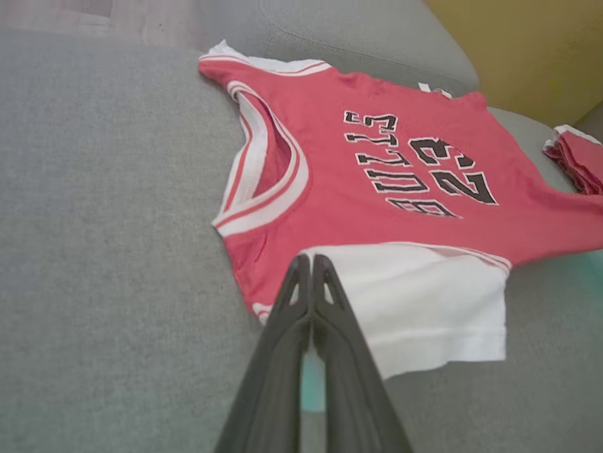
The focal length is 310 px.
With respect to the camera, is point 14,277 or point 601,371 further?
point 601,371

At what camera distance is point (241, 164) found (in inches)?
8.93

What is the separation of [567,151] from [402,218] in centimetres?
37.2

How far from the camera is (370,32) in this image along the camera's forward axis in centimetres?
57.6

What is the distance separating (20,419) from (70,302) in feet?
0.175

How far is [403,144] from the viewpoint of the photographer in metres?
0.319

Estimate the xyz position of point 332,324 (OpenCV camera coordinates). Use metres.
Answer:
(0.008, 0.024, 0.074)

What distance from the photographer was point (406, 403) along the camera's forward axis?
18.1 centimetres

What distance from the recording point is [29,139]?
0.199 m

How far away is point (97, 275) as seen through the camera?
0.164 m

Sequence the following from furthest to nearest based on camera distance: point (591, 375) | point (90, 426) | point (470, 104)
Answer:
point (470, 104) → point (591, 375) → point (90, 426)

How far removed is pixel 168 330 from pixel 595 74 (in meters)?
0.965

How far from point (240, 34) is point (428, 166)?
0.435m

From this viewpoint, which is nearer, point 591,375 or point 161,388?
point 161,388

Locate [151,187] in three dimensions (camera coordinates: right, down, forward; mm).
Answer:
(-98, -26, 204)

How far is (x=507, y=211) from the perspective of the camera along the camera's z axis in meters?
0.309

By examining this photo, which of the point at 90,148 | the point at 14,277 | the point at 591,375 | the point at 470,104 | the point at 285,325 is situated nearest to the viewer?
the point at 285,325

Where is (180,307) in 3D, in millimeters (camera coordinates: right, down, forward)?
(-67, 45, 168)

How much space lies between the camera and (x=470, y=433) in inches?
7.31

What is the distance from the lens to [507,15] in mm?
697

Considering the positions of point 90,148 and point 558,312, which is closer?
point 90,148

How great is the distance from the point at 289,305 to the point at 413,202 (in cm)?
21.7

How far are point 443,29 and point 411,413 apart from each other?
90.5 cm
